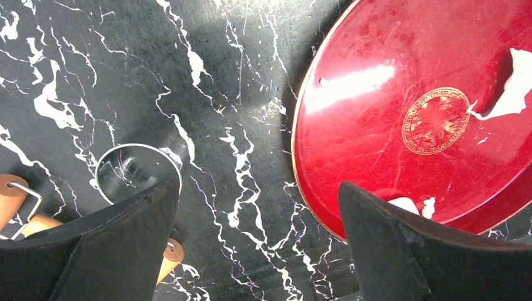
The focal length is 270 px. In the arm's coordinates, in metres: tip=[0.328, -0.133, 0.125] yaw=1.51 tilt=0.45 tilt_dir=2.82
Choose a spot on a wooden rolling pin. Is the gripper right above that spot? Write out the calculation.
Wooden rolling pin: at (41, 222)
Where the gripper would land: (243, 120)
Error right in the image ≈ -0.191 m
Error up in the image ≈ -0.086 m
Image right, in the arm's axes = (cos(yaw), sin(yaw)) = (cos(1.51), sin(1.51)) = (0.061, 0.998)
Image up, in the arm's axes = (-sin(yaw), cos(yaw)) = (-0.998, 0.061)
Move = error right × image right + error up × image up = -0.191 × (0.061, 0.998) + (-0.086) × (-0.998, 0.061) = (0.074, -0.196) m
New position = tip + move = (0.328, -0.133) + (0.074, -0.196) = (0.402, -0.329) m
Distance to move = √(0.074² + (-0.196)²) = 0.210 m
Lined up (within 0.02 m)? 0.210 ≥ 0.02, so no
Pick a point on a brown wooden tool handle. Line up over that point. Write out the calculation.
Brown wooden tool handle: at (14, 194)
Where the gripper would land: (243, 120)
Error right in the image ≈ -0.199 m
Error up in the image ≈ -0.051 m
Image right, in the arm's axes = (cos(yaw), sin(yaw)) = (cos(1.51), sin(1.51)) = (0.061, 0.998)
Image up, in the arm's axes = (-sin(yaw), cos(yaw)) = (-0.998, 0.061)
Move = error right × image right + error up × image up = -0.199 × (0.061, 0.998) + (-0.051) × (-0.998, 0.061) = (0.039, -0.202) m
New position = tip + move = (0.328, -0.133) + (0.039, -0.202) = (0.367, -0.335) m
Distance to move = √(0.039² + (-0.202)²) = 0.206 m
Lined up before moving (within 0.02 m)? 0.206 ≥ 0.02, so no
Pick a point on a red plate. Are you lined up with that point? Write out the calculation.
Red plate: at (413, 59)
Where the gripper would land: (243, 120)
Error right in the image ≈ 0.151 m
Error up in the image ≈ 0.052 m
Image right, in the arm's axes = (cos(yaw), sin(yaw)) = (cos(1.51), sin(1.51)) = (0.061, 0.998)
Image up, in the arm's axes = (-sin(yaw), cos(yaw)) = (-0.998, 0.061)
Move = error right × image right + error up × image up = 0.151 × (0.061, 0.998) + 0.052 × (-0.998, 0.061) = (-0.043, 0.154) m
New position = tip + move = (0.328, -0.133) + (-0.043, 0.154) = (0.285, 0.021) m
Distance to move = √((-0.043)² + 0.154²) = 0.160 m
Lined up (within 0.02 m)? 0.160 ≥ 0.02, so no
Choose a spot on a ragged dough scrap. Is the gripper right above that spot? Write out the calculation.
Ragged dough scrap: at (510, 105)
Where the gripper would land: (243, 120)
Error right in the image ≈ 0.253 m
Error up in the image ≈ 0.012 m
Image right, in the arm's axes = (cos(yaw), sin(yaw)) = (cos(1.51), sin(1.51)) = (0.061, 0.998)
Image up, in the arm's axes = (-sin(yaw), cos(yaw)) = (-0.998, 0.061)
Move = error right × image right + error up × image up = 0.253 × (0.061, 0.998) + 0.012 × (-0.998, 0.061) = (0.003, 0.253) m
New position = tip + move = (0.328, -0.133) + (0.003, 0.253) = (0.331, 0.120) m
Distance to move = √(0.003² + 0.253²) = 0.253 m
Lined up (within 0.02 m)? 0.253 ≥ 0.02, so no
